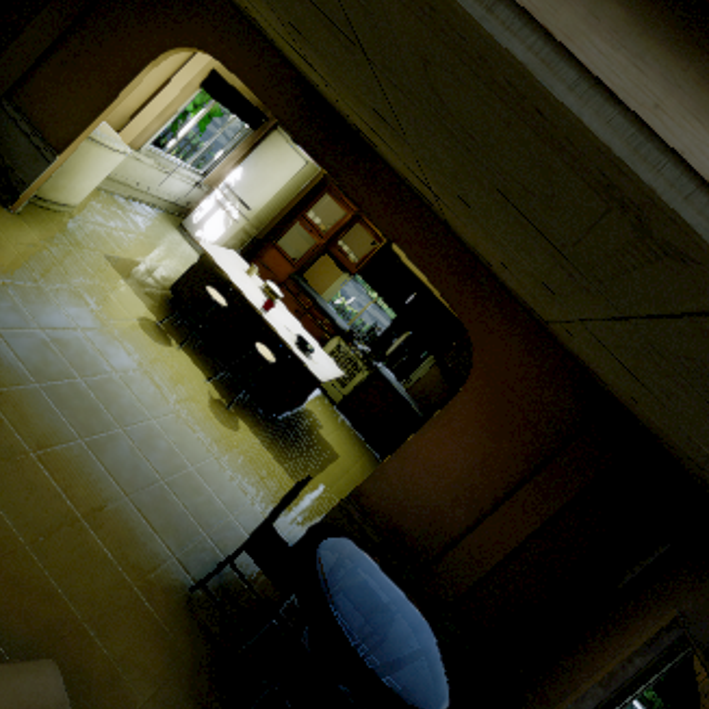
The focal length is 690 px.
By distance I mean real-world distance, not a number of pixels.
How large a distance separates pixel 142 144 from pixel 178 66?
1.27 metres

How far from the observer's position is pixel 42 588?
12.0 feet

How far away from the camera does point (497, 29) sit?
2.78ft

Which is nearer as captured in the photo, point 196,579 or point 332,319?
point 196,579

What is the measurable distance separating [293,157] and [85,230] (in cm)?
368

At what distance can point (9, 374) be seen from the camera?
468 cm

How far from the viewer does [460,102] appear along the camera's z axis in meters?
1.33

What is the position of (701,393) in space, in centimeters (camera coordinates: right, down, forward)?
(87, 9, 173)

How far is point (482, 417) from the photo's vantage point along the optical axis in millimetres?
5630

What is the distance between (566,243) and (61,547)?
3403 millimetres

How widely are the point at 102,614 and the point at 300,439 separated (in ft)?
14.5

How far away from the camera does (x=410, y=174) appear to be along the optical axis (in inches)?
165

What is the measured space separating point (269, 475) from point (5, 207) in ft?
11.5

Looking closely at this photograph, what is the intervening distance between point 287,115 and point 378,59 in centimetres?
435

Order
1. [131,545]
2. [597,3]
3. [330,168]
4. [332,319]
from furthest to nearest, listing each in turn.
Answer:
[332,319] > [330,168] > [131,545] > [597,3]

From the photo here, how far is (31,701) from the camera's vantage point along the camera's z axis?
2697 millimetres

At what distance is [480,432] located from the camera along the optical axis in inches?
222

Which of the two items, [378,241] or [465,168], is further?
[378,241]

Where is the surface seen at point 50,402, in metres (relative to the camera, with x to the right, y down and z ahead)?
(-2.06, 0.30, 4.82)

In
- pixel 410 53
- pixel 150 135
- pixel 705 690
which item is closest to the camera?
pixel 410 53

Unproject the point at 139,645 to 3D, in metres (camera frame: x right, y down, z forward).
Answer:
(-1.14, 1.53, 3.91)

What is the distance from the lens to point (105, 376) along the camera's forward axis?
18.6 feet

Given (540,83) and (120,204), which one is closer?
(540,83)
